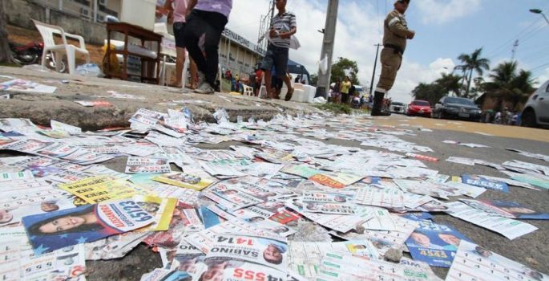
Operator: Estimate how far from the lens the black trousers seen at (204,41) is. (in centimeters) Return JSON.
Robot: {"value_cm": 404}
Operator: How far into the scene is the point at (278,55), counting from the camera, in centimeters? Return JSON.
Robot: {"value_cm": 601}
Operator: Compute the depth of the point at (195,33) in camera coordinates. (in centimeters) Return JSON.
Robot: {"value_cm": 400}
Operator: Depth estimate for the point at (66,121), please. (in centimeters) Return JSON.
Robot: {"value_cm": 235}
